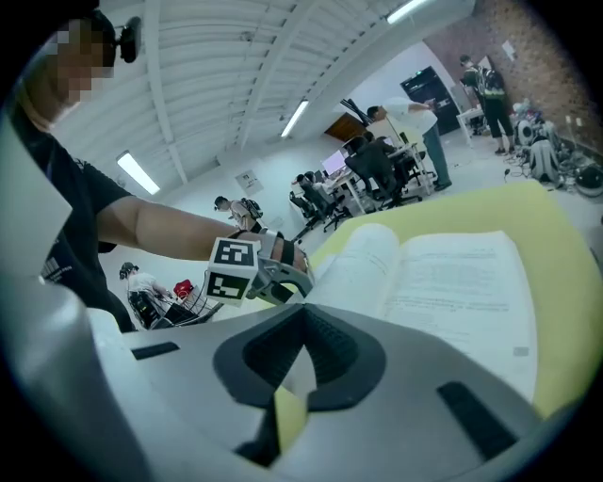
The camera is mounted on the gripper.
Estimate how far the spot at pixel (198, 288) lies from the spot at pixel (284, 232) in the physical scene. Use centimetres.
240 cm.

Estimate depth: the spot at pixel (382, 193). Use centimetres.
156 cm.

Between the spot at pixel (197, 142) and the spot at pixel (250, 190), which is nearer the lens?
The spot at pixel (197, 142).

how far away is the spot at pixel (252, 152) from the camera in this shot
Use centimetres.
341 cm.

Give me the range from the camera to the spot at pixel (265, 130). Use centimetres.
327 cm.

What's the depth to the spot at pixel (198, 288)? Use centimetres.
257 cm.

Judge whether the spot at pixel (284, 232) lies more than 180 cm away from the camera. (yes/no)
Yes.

